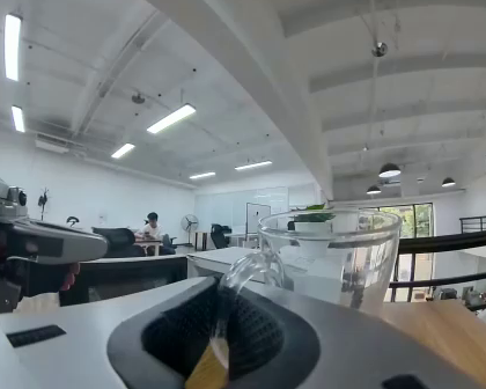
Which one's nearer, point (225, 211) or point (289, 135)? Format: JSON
{"answer": "point (289, 135)"}
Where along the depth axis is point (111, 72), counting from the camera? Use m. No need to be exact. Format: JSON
{"answer_m": 2.2}
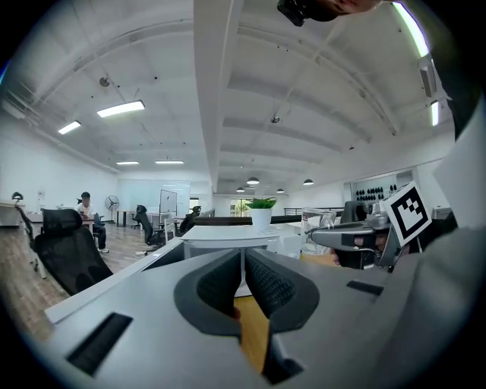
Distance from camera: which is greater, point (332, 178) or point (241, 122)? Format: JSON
{"answer": "point (332, 178)"}
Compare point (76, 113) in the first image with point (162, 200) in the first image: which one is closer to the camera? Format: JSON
{"answer": "point (76, 113) in the first image"}
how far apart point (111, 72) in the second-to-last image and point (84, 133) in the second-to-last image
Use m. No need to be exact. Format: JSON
{"answer_m": 3.0}
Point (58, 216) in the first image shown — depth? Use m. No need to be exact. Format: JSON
{"answer_m": 3.6}
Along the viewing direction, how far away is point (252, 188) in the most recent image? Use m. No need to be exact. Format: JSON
{"answer_m": 8.0}
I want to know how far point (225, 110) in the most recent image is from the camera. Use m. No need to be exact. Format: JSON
{"answer_m": 3.0}
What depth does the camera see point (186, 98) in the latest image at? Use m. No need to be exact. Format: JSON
{"answer_m": 2.4}
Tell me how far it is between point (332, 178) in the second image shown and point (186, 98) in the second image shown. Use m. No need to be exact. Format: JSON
{"answer_m": 7.9}
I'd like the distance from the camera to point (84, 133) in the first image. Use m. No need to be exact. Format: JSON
{"answer_m": 3.9}
